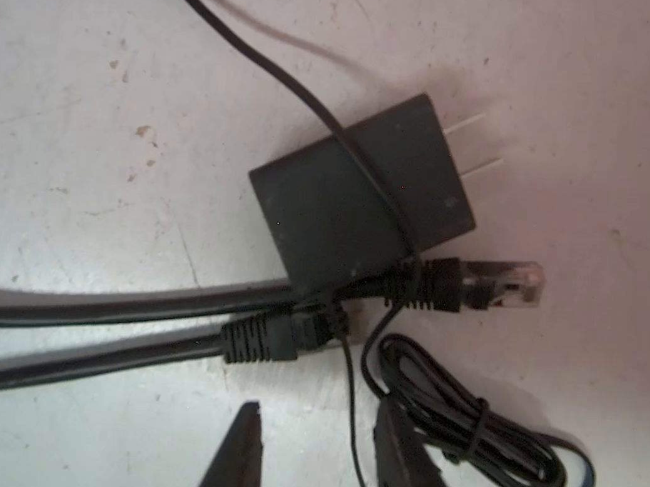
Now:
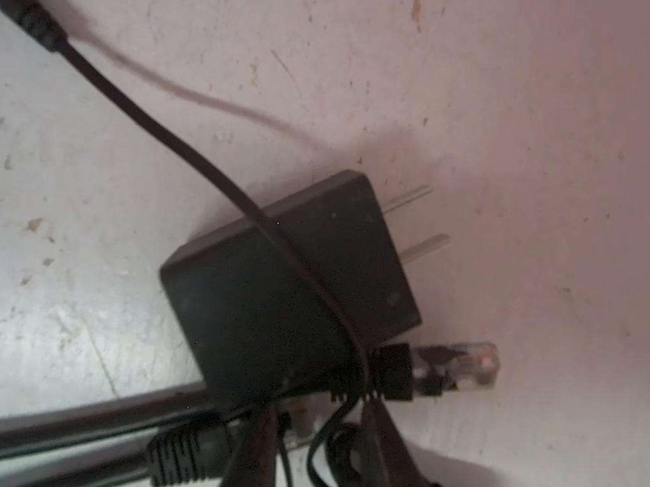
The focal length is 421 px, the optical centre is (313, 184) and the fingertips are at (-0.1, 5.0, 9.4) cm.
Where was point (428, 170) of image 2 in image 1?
[486, 107]
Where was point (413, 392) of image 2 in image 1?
[461, 302]
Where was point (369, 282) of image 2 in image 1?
[429, 187]
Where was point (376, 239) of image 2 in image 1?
[436, 150]
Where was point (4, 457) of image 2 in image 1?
[106, 323]
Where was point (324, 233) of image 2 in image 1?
[390, 142]
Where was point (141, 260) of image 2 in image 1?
[225, 168]
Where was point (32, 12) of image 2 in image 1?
out of view
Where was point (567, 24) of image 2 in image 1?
out of view
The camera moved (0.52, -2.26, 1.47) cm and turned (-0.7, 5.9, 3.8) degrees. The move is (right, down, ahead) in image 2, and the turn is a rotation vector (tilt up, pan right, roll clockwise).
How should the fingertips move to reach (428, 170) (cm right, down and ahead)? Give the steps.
In image 1: (486, 107)
Lens distortion: small
Corrected for the turn = (486, 107) rotated by (0.7, -5.9, -3.8) degrees = (432, 95)
Disparity in y = 95 - 170 = -75 px
Pixels from centre = 95 - 184 = -89 px
Depth = (focal length * move down - pixels from centre * move ahead) / disparity = (421 * (-2.26) - (-89) * 1.47) / (-75) = (-951.46 - (-130.83)) / (-75) = -820.63 / (-75) = 10.9 cm
Right of the camera = (x - centre x) * depth / focal length = (428 - 313) * 10.9 / 421 = 3.0 cm
Down from the camera = (y - centre y) * depth / focal length = (170 - 184) * 10.9 / 421 = -0.4 cm
From the fingertips = (right, down, depth) - fingertips = (3.0, -0.4, 10.9) - (-0.1, 5.0, 9.4) = (3.1, -5.4, 1.5) cm
Between the fingers? no
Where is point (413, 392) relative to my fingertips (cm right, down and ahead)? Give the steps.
In image 1: (461, 302)
Lens distortion: small
Corrected for the turn = (461, 302) rotated by (0.7, -5.9, -3.8) degrees = (420, 285)
Disparity in y = 285 - 392 = -107 px
Pixels from centre = 285 - 184 = 101 px
Depth = (focal length * move down - pixels from centre * move ahead) / disparity = (421 * (-2.26) - 101 * 1.47) / (-107) = (-951.46 - 148.47) / (-107) = -1099.93 / (-107) = 10.3 cm
Right of the camera ≈ 2.5 cm
Down from the camera ≈ 4.8 cm
From the fingertips = (right, down, depth) - fingertips = (2.5, 4.8, 10.3) - (-0.1, 5.0, 9.4) = (2.6, -0.2, 0.9) cm
Between the fingers? maybe
